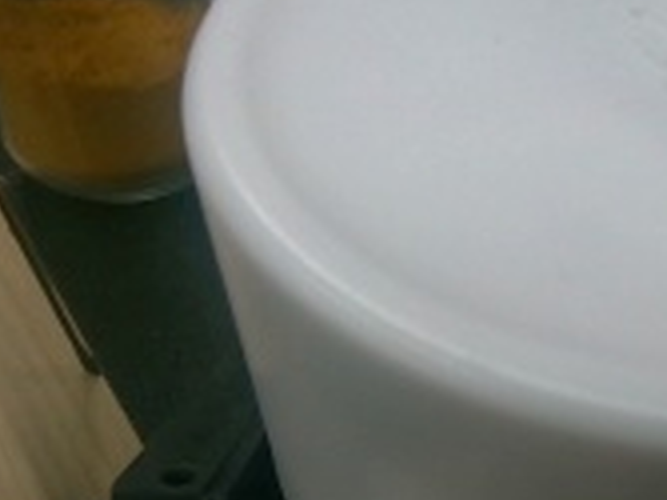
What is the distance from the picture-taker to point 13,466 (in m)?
0.45

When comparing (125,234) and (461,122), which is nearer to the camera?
(461,122)

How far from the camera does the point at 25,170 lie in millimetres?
250

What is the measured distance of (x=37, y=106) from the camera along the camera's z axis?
0.23m

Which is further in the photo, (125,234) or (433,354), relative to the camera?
(125,234)

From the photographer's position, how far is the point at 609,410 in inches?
1.72

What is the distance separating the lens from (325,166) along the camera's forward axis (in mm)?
57

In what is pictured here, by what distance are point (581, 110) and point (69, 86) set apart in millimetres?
180

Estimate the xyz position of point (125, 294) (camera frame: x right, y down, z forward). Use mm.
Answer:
(-49, 11, 226)

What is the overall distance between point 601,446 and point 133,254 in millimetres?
202

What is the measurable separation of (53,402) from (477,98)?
0.45 m

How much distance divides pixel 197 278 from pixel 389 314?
0.18 m

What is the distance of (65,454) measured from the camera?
1.476 ft

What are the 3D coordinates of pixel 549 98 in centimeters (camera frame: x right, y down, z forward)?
(1.5, -1.1, 6.2)

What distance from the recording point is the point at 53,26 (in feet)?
0.70

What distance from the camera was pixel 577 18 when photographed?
0.07 meters

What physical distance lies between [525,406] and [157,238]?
7.89 inches

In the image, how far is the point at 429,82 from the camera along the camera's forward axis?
0.06 metres

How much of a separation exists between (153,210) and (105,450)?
0.24 meters

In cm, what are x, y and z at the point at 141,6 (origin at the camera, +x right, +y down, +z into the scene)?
(-4.2, -5.5, 21.5)
